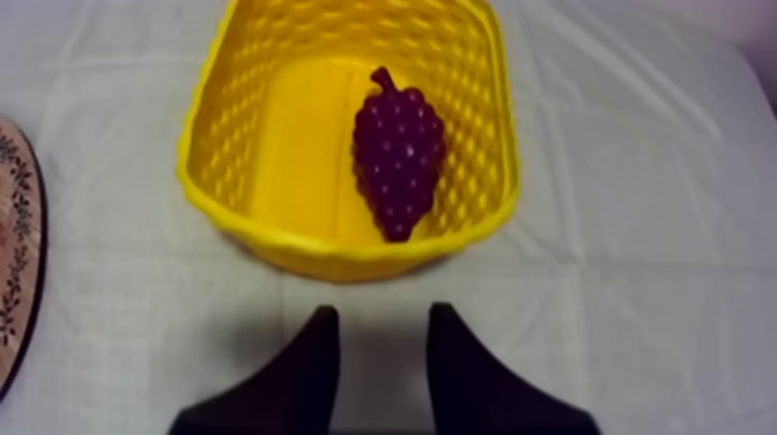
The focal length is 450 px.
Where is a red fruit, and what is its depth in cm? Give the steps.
Pixel: (400, 127)
Endpoints: (354, 154), (444, 154)
Span in pixels = 444 - 354 = 90 px
Actual span ≈ 6.2 cm
Depth = focal length * actual span / span in pixels = 450 * 6.2 / 90 = 31.0 cm
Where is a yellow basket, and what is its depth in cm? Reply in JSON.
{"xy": [301, 49], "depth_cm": 34.4}
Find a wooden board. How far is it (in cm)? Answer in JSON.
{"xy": [22, 193], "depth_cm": 25.9}
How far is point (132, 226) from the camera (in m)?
0.281
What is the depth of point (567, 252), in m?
0.343
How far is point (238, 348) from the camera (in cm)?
26.9
